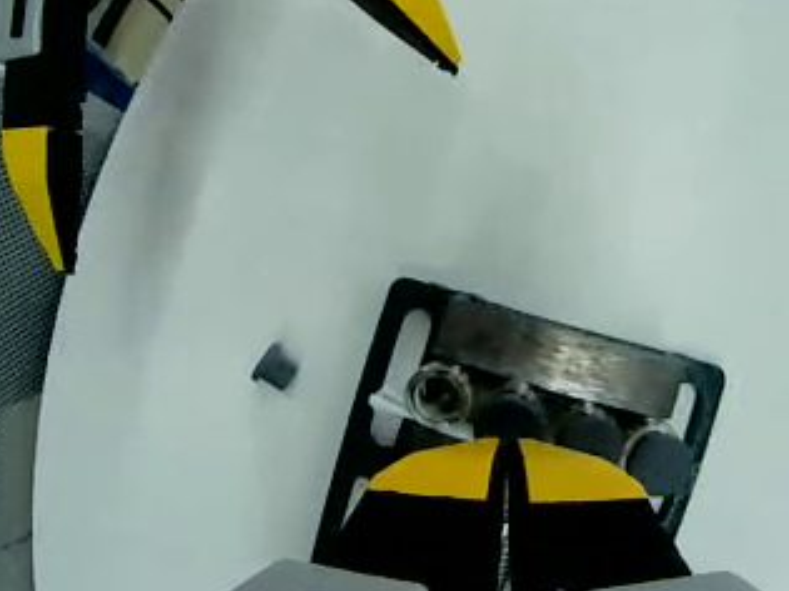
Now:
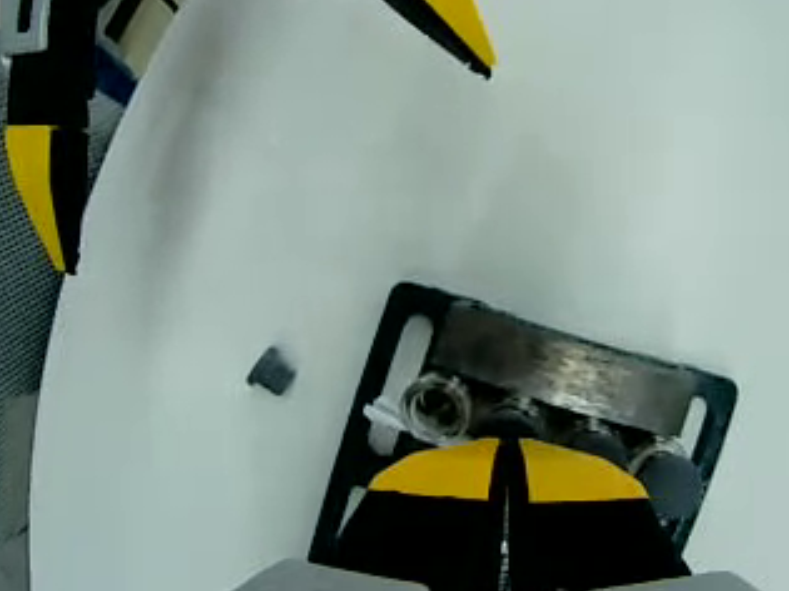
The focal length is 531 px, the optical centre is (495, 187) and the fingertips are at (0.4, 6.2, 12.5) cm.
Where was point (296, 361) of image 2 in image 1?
[299, 356]
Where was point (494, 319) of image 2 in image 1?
[490, 311]
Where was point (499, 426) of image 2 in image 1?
[499, 415]
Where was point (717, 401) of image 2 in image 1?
[706, 387]
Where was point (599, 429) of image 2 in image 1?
[594, 412]
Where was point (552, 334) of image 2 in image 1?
[545, 323]
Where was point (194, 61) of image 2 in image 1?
[187, 67]
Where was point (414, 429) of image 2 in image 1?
[418, 416]
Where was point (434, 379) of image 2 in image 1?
[436, 367]
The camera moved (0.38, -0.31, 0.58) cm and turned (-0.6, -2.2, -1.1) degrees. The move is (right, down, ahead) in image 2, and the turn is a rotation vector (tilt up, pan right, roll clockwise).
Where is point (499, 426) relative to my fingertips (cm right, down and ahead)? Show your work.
In image 1: (499, 415)
Lens distortion: too large to triangulate
Depth by eye ≈ 13.6 cm
Right of the camera ≈ 0.1 cm
Down from the camera ≈ 6.6 cm
From the fingertips = (right, down, depth) − fingertips = (0.1, 6.6, 13.6) − (0.4, 6.2, 12.5) = (-0.3, 0.4, 1.1) cm
Would closing now pinch that exact spot? maybe
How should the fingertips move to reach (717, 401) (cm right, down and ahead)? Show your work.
In image 1: (706, 387)
Lens distortion: too large to triangulate
Depth by eye ≈ 17.3 cm
Right of the camera ≈ 8.2 cm
Down from the camera ≈ 7.9 cm
From the fingertips = (right, down, depth) − fingertips = (8.2, 7.9, 17.3) − (0.4, 6.2, 12.5) = (7.8, 1.7, 4.8) cm
Would closing now pinch that exact spot? no
